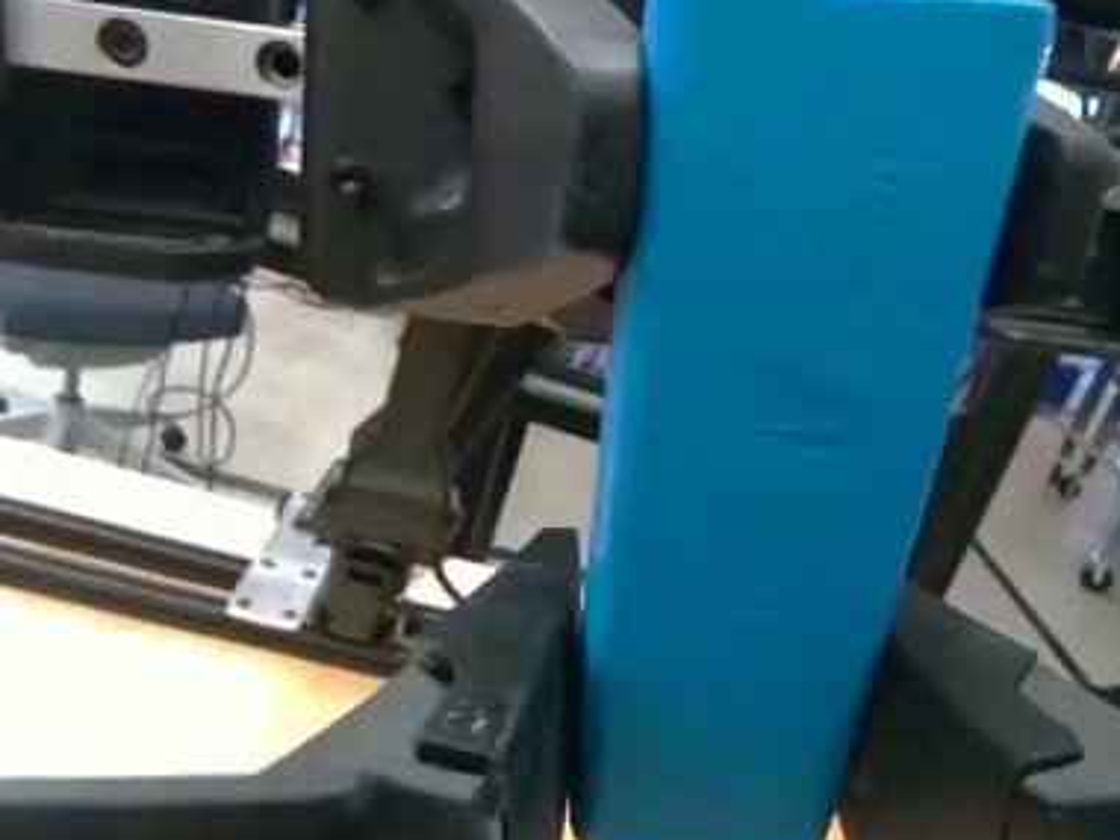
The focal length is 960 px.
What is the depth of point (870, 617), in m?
0.081
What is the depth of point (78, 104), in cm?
12.7
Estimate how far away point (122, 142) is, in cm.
13.0
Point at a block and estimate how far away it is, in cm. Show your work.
Location: (806, 384)
Edge pixels: (605, 399), (944, 441)
Span in pixels = √((944 − 605)² + (441 − 399)²) = 342 px
Physical span ≈ 2.7 cm
Distance = focal length × physical span / span in pixels = 960 × 2.7 / 342 = 7.6 cm
